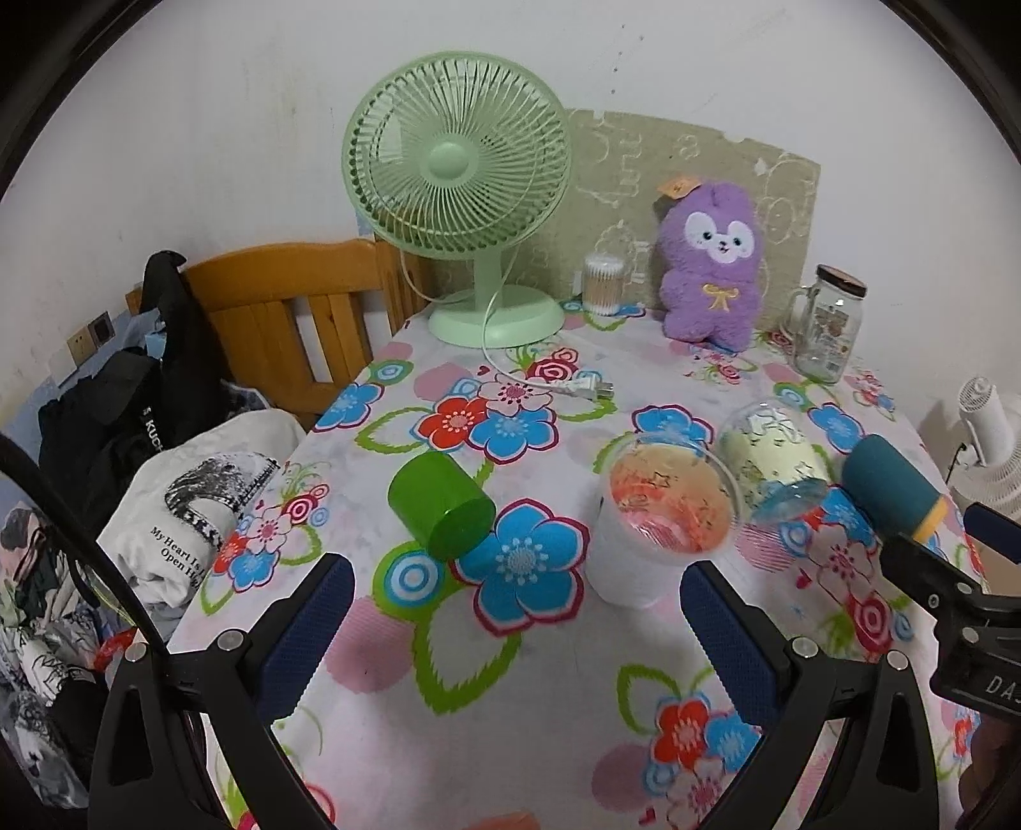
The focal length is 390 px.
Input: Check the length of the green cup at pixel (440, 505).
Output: 0.066 m
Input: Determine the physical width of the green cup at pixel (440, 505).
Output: 0.047 m
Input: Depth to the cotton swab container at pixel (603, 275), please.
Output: 0.467 m
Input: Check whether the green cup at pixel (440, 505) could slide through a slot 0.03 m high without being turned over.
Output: no
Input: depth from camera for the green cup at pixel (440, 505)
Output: 0.209 m
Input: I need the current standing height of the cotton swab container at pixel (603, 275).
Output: 0.073 m
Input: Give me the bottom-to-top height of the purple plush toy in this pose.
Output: 0.188 m
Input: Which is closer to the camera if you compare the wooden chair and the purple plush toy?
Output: the purple plush toy
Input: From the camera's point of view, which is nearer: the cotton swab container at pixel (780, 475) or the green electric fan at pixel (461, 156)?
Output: the cotton swab container
